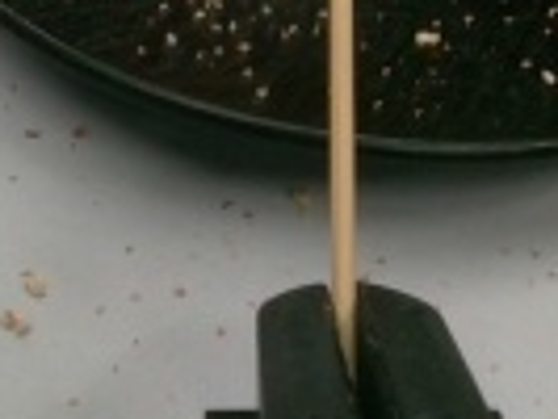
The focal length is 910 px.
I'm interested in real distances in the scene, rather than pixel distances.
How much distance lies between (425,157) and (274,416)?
82 mm

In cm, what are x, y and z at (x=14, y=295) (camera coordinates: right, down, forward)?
(-4.5, 1.5, 15.3)

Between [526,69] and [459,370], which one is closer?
[459,370]

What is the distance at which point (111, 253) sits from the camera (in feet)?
0.53

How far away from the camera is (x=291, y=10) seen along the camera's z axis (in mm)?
196

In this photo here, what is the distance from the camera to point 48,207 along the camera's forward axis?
0.548ft

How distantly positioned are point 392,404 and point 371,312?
0.72 inches

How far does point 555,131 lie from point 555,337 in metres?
0.04

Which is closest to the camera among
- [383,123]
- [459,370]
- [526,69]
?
[459,370]

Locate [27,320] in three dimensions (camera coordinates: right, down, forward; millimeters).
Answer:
(-42, 19, 150)

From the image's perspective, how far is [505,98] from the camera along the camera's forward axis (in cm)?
17.3

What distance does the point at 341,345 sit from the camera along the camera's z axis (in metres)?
0.10

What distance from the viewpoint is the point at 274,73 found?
0.567 feet

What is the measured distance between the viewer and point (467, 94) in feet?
0.57

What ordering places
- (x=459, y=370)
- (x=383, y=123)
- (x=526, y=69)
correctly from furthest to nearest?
1. (x=526, y=69)
2. (x=383, y=123)
3. (x=459, y=370)

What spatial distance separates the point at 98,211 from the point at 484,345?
2.87 inches

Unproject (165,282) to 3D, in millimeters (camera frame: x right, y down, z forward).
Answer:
(-20, 13, 158)

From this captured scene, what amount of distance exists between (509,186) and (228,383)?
72 mm

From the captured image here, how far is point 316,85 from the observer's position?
0.559 ft

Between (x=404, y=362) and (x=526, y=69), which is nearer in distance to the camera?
(x=404, y=362)

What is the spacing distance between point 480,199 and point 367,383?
0.318ft

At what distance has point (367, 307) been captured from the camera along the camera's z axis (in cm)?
9.8

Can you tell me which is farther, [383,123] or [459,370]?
[383,123]
